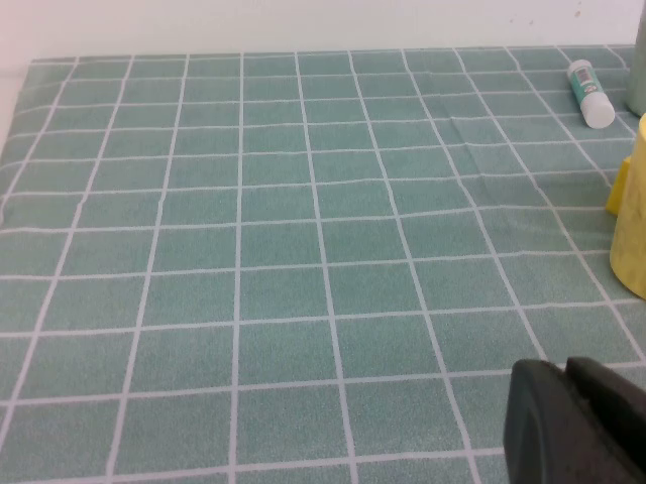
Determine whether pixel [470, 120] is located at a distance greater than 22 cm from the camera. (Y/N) Y.
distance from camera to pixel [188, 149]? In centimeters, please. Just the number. 42.6
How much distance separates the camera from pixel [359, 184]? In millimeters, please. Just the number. 397
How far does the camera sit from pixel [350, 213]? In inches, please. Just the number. 14.6
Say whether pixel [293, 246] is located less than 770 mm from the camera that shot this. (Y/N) Y.
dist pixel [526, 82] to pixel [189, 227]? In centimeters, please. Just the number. 32.0
